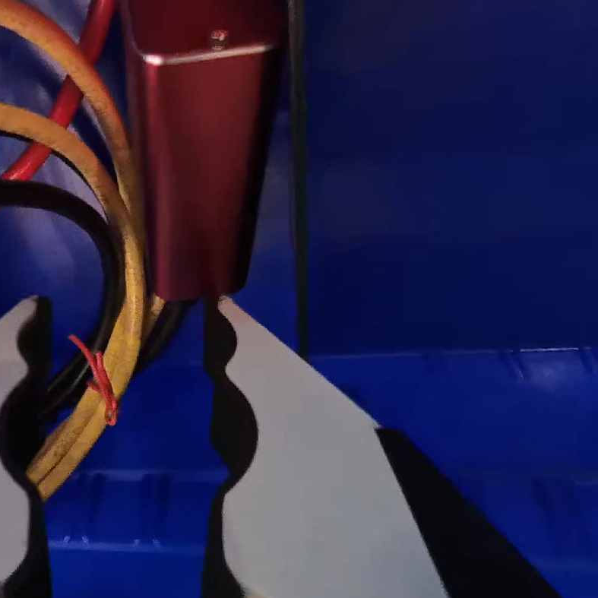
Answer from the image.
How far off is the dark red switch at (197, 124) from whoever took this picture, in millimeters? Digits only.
111

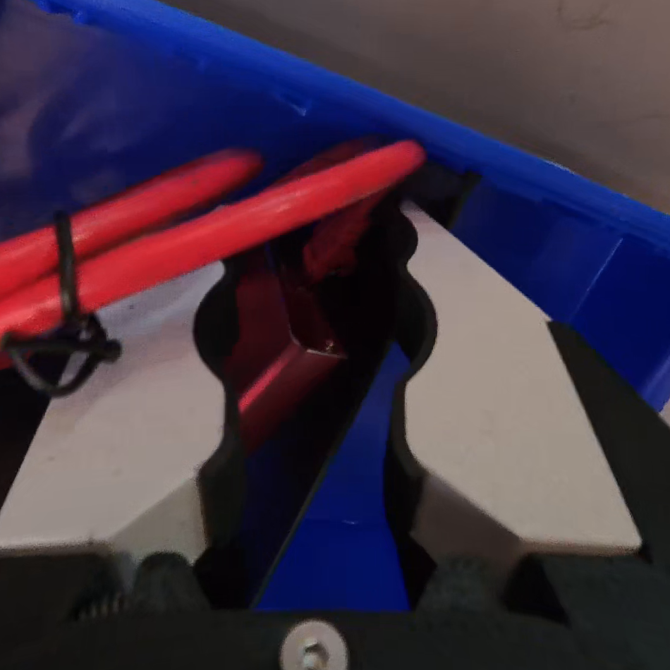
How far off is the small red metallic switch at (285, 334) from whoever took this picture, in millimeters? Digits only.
149

